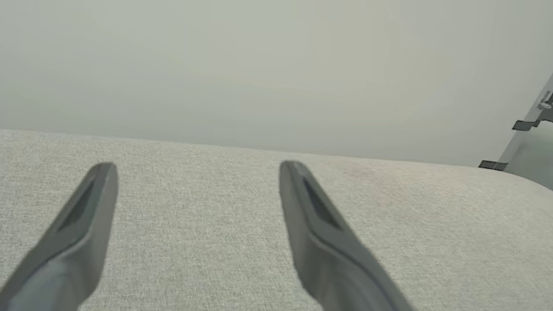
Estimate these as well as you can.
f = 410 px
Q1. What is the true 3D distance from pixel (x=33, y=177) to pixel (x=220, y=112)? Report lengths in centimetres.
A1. It comes to 40.9 centimetres.

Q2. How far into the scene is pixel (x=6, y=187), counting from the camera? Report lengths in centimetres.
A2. 29.0 centimetres from the camera.

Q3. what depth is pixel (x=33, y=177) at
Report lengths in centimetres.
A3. The camera is 31.2 centimetres from pixel (x=33, y=177).

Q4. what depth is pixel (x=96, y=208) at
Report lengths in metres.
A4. It's 0.083 metres away.

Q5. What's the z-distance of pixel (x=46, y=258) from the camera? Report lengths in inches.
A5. Estimated at 2.7 inches.

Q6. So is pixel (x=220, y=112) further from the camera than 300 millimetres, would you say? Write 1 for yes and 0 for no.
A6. 1

